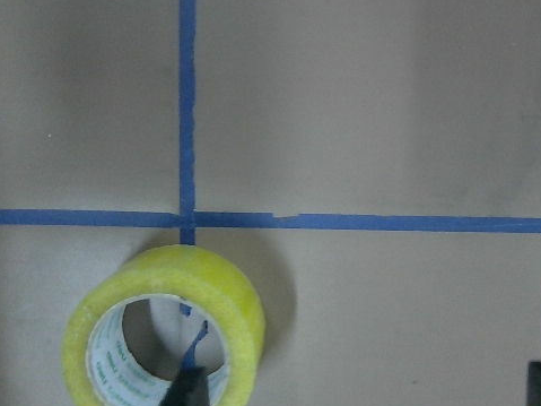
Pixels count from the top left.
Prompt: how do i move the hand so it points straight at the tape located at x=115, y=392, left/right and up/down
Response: 13.9 cm to the left, then 8.0 cm down

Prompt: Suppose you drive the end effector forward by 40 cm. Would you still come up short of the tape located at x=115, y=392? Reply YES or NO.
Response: NO

